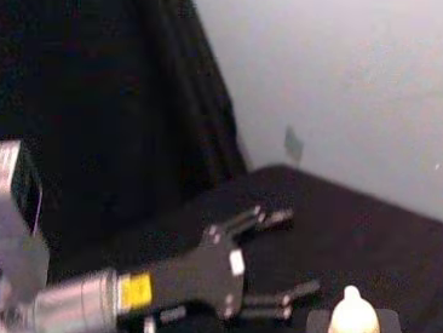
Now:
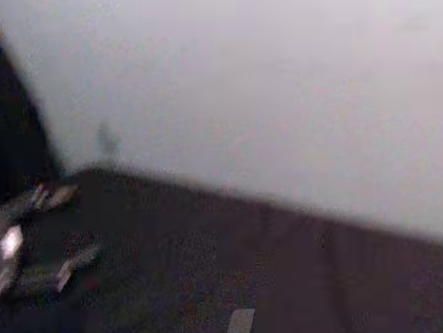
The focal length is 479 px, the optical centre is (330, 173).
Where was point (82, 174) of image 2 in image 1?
[266, 174]
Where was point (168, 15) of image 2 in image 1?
[383, 27]
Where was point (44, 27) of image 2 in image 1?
[249, 32]
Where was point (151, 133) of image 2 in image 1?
[341, 144]
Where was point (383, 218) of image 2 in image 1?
out of view
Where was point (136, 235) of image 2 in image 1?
[322, 250]
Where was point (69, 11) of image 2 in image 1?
[276, 18]
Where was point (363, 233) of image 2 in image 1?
out of view
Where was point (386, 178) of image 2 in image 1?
out of view
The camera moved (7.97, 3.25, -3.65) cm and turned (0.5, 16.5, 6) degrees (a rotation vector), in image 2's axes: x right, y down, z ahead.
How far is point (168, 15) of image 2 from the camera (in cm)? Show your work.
In image 1: (383, 27)
Lens distortion: small
Without the rotation = (383, 27) rotated by (-0.5, -16.5, -6) degrees = (229, 32)
Disparity in x = 229 − 168 = 61 px
Pixels from centre = 229 − 330 = -101 px
Depth = (focal length × move right − pixels from centre × move ahead) ÷ disparity = (479 × 7.97 − (-101) × (-3.65)) ÷ 61 = (3817.63 − 368.65) ÷ 61 = 3448.98 ÷ 61 = 56.5 cm
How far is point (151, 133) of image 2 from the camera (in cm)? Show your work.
In image 1: (341, 144)
Lens distortion: small
Without the rotation = (341, 144) rotated by (-0.5, -16.5, -6) degrees = (197, 154)
Disparity in x = 197 − 151 = 46 px
Pixels from centre = 197 − 330 = -133 px
Depth = (focal length × move right − pixels from centre × move ahead) ÷ disparity = (479 × 7.97 − (-133) × (-3.65)) ÷ 46 = (3817.63 − 485.45) ÷ 46 = 3332.18 ÷ 46 = 72.4 cm
